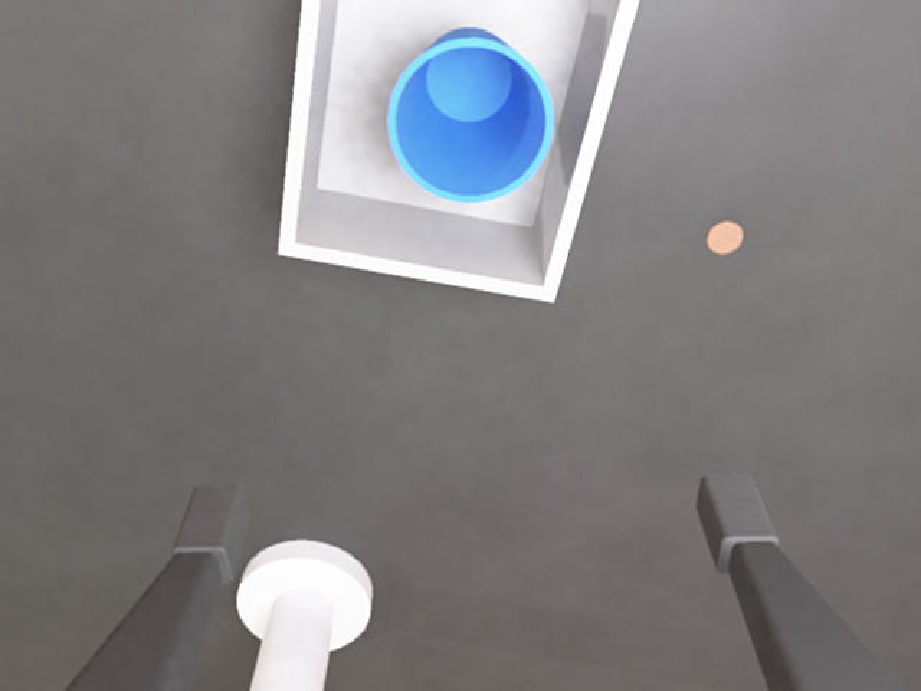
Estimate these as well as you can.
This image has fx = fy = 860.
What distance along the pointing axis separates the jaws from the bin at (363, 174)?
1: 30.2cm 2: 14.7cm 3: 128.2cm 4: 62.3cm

1

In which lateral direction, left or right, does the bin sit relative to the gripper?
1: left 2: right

1

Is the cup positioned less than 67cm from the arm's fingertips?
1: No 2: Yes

2

